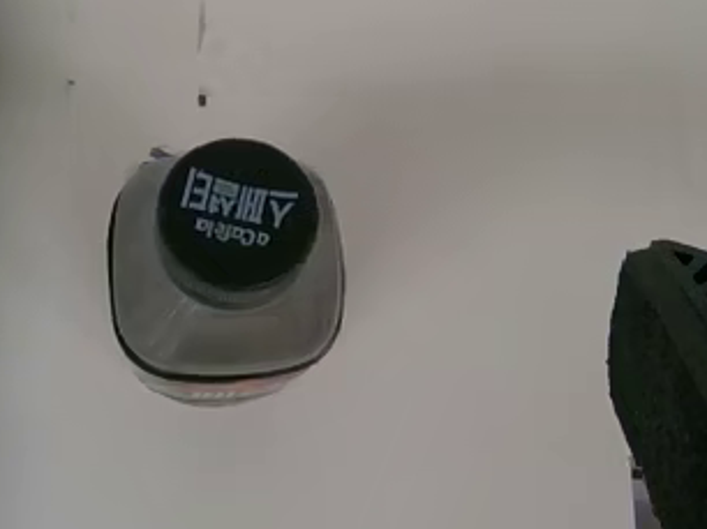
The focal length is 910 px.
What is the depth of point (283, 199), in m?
0.22
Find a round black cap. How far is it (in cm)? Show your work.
Pixel: (236, 206)
Opposite edges: (158, 215), (317, 215)
Size in pixels = 317 - 158 = 159 px
Actual size ≈ 3.7 cm
Distance from the camera = focal length × actual size / size in pixels = 910 × 3.7 / 159 = 21.2 cm
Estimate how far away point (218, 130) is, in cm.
39.4
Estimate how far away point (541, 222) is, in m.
0.41
